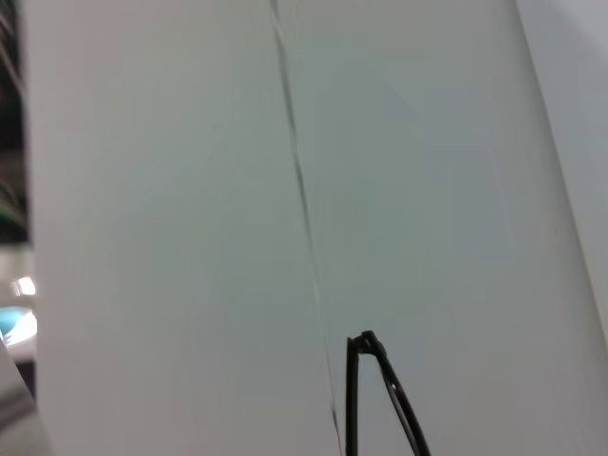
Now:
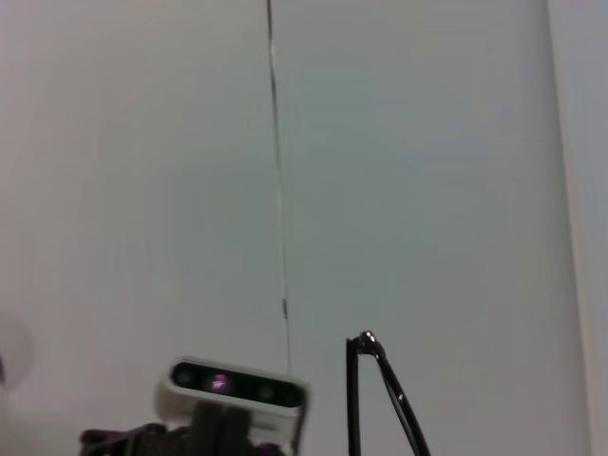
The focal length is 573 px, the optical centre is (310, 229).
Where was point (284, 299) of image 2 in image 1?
[336, 419]
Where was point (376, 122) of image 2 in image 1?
[408, 245]
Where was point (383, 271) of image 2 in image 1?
[427, 385]
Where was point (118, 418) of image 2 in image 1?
out of view
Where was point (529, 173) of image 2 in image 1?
[557, 283]
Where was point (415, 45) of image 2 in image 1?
[437, 174]
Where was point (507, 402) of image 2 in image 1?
out of view
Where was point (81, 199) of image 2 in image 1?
[146, 336]
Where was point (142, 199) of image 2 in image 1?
[201, 332]
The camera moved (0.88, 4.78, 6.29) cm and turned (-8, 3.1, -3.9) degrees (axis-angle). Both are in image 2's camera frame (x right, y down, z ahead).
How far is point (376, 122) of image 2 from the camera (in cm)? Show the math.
Same point in image 1: (408, 245)
Lens distortion: small
Corrected for the turn = (408, 245) rotated by (8, -3.1, 3.9) degrees = (378, 171)
Disparity in y = 171 - 122 = 49 px
Pixels from centre = 171 - 229 = -58 px
Depth = (focal length · move down - pixels from centre · move ahead) / disparity = (573 · 4.78 - (-58) · 6.29) / 49 = (2738.94 - (-364.82)) / 49 = 3103.76 / 49 = 63.3 cm
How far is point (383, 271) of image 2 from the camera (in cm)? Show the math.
Same point in image 1: (427, 385)
Lens distortion: small
Corrected for the turn = (427, 385) rotated by (8, -3.1, 3.9) degrees = (384, 307)
Disparity in y = 307 - 271 = 36 px
Pixels from centre = 307 - 229 = 78 px
Depth = (focal length · move down - pixels from centre · move ahead) / disparity = (573 · 4.78 - 78 · 6.29) / 36 = (2738.94 - 490.62) / 36 = 2248.32 / 36 = 62.5 cm
